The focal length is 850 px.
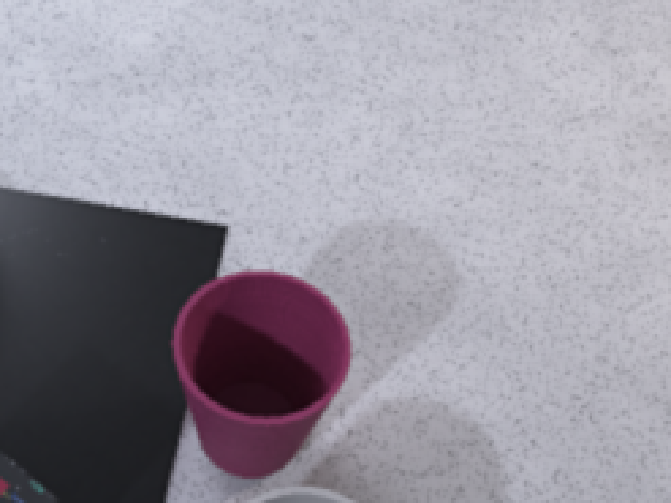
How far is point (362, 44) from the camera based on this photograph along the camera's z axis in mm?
629

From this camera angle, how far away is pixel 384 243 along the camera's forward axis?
1.702ft

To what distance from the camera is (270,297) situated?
39.5cm

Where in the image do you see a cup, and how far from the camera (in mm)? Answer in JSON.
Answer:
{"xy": [259, 368], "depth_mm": 432}

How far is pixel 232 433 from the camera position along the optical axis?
35.5 centimetres

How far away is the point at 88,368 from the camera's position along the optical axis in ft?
1.429

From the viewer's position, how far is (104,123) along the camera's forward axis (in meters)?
0.546

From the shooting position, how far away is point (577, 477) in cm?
44.4

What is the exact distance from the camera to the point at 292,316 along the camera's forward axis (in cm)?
40.0
